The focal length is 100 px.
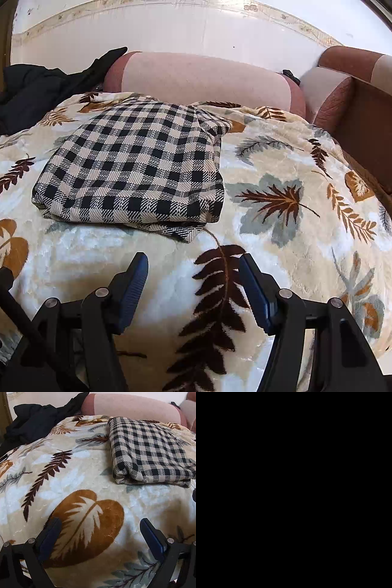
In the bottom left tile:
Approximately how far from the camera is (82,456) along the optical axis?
0.264m

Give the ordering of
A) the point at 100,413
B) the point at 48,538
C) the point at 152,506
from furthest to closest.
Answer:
the point at 100,413 > the point at 152,506 > the point at 48,538

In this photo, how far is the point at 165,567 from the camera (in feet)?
0.127

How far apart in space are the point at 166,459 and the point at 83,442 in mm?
259

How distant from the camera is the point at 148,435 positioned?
22.0cm

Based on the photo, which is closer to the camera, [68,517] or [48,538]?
[48,538]

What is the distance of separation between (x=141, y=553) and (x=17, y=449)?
651 millimetres

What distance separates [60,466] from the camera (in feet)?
0.795

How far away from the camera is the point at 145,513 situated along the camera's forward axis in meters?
0.153

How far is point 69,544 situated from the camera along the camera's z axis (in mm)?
130

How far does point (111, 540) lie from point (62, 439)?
0.381m

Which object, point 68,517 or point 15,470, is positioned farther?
point 15,470

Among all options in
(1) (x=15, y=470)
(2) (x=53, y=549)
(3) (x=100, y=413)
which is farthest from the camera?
(3) (x=100, y=413)

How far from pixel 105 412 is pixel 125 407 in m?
0.138

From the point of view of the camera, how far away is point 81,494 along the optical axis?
0.603 feet

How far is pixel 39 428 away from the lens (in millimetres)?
384

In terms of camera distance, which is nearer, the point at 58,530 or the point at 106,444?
the point at 58,530

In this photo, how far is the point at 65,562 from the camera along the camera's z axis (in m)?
0.115

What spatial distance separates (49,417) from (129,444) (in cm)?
47.9

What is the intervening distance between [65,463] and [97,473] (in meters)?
0.096

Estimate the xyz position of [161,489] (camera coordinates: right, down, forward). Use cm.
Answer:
(12.9, -0.2, 18.1)

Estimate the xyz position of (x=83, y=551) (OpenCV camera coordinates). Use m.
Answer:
(-0.021, 0.086, 0.125)

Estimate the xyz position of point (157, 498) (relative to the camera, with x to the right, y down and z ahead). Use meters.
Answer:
(0.112, 0.015, 0.169)
